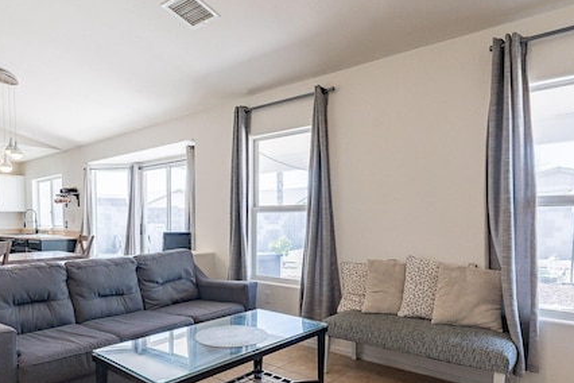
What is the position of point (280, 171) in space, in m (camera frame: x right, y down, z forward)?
(-0.08, -0.21, 4.27)

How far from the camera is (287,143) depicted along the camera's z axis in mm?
4230

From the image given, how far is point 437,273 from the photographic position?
3.00 m

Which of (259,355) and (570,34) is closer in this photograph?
(259,355)

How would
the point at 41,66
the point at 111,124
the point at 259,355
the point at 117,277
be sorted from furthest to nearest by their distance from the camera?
the point at 111,124
the point at 41,66
the point at 117,277
the point at 259,355

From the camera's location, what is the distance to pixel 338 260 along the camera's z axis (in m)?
3.63

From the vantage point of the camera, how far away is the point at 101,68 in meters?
4.02

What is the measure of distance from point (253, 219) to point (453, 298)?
2.30 m

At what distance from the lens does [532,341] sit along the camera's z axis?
8.59 ft

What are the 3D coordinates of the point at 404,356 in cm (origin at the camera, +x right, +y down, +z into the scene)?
(97, 137, 323)

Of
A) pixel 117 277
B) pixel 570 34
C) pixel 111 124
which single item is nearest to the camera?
pixel 570 34

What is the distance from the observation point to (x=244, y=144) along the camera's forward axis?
429cm

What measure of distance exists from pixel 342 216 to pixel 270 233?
1031 millimetres

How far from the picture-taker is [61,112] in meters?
5.32

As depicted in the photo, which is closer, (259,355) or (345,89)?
(259,355)

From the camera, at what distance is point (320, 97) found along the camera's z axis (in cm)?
368

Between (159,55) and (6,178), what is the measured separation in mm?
6399

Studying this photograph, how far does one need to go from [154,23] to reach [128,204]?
13.2 feet

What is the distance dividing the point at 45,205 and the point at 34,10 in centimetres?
599

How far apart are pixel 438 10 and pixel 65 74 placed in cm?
384

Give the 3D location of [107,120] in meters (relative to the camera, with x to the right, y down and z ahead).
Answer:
(-2.63, -1.03, 5.45)

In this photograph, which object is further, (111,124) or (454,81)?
(111,124)

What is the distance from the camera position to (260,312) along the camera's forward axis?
3.01 metres
